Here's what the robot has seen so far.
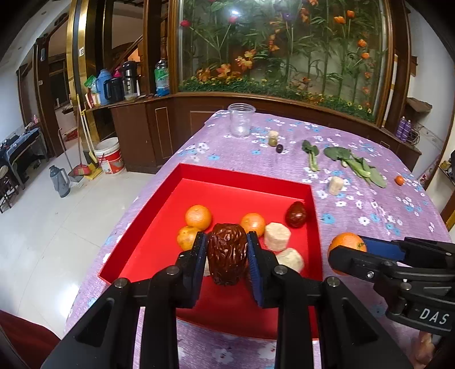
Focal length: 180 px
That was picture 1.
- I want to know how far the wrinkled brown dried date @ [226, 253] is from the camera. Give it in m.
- The distance between the camera and the wrinkled brown dried date @ [226, 253] comes out to 0.103 m.
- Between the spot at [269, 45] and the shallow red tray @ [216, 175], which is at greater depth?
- Between the shallow red tray @ [216, 175] and the spot at [269, 45], the one that lies farther from the camera is the spot at [269, 45].
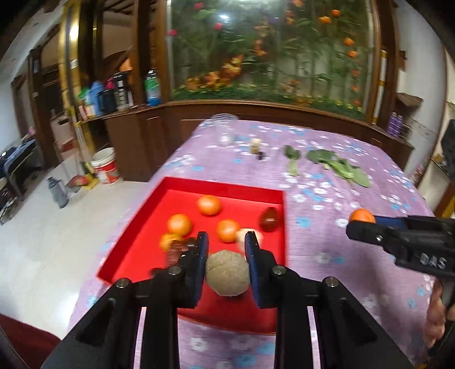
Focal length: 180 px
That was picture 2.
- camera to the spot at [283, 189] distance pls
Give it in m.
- The camera sees the spot at [283, 189] at a depth of 0.354 m.
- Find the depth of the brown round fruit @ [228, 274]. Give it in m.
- The distance between the camera and the brown round fruit @ [228, 274] comes out to 0.085 m.
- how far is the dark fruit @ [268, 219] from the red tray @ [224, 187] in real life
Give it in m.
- The dark fruit @ [268, 219] lies at a distance from the red tray @ [224, 187] of about 0.104 m.
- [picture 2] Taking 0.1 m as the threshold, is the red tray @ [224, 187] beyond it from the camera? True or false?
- True
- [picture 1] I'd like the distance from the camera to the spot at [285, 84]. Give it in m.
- Along the camera's viewing axis, the spot at [285, 84] is 1.119 m out.
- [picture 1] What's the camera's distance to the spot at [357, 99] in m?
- As far as I can tell, the spot at [357, 99] is 1.021 m from the camera.
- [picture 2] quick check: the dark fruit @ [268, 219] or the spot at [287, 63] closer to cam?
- Of the dark fruit @ [268, 219] and the spot at [287, 63], the lower depth value goes to the dark fruit @ [268, 219].
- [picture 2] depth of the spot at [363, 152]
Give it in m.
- The z-distance from the camera to the spot at [363, 152] is 0.543 m.
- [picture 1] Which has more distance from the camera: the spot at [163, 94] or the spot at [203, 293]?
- Checking the spot at [203, 293] against the spot at [163, 94], the farther from the camera turns out to be the spot at [163, 94].
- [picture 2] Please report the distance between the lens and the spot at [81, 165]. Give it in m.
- The camera depth at the spot at [81, 165] is 1.634 m.
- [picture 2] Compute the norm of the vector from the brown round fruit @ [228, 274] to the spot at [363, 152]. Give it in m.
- As the crow flies, the brown round fruit @ [228, 274] to the spot at [363, 152] is 0.750 m.
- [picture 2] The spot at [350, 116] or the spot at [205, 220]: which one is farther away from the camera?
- Seen from the camera, of the spot at [350, 116] and the spot at [205, 220] the further one is the spot at [350, 116].
